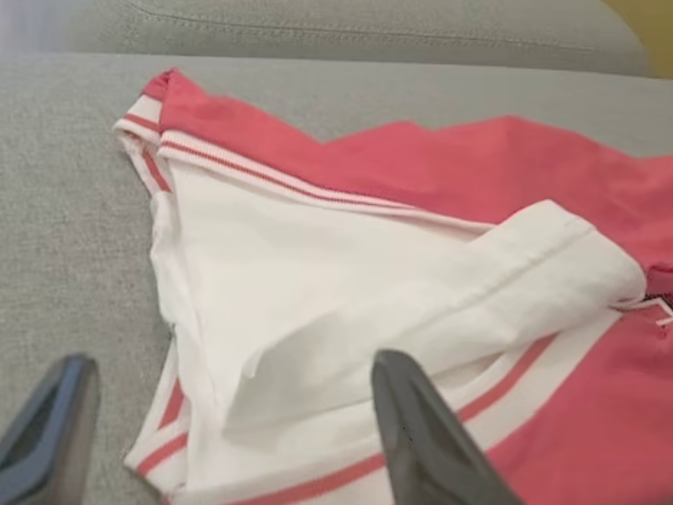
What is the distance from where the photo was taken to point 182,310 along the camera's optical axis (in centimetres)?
18.5

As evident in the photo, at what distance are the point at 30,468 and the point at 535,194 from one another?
0.22 meters

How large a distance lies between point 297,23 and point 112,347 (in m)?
0.43

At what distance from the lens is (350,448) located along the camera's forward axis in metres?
0.17

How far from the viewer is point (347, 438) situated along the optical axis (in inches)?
6.58

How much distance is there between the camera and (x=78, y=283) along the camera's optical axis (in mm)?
201

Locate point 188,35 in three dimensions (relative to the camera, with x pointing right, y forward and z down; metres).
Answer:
(-0.110, 0.522, -0.161)

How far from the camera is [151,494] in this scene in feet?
0.52

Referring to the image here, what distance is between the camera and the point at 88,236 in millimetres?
219

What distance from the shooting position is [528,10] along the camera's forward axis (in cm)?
67.2

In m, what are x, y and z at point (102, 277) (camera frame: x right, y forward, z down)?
(-0.071, 0.206, 0.007)

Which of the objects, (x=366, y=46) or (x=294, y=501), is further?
(x=366, y=46)

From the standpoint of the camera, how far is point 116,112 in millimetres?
291

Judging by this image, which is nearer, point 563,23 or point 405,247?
point 405,247

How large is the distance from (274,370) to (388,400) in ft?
0.22

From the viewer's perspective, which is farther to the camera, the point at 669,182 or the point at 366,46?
the point at 366,46

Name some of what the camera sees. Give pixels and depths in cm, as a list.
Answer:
- garment [604,373]: 20.9 cm

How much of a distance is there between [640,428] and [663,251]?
3.37 inches
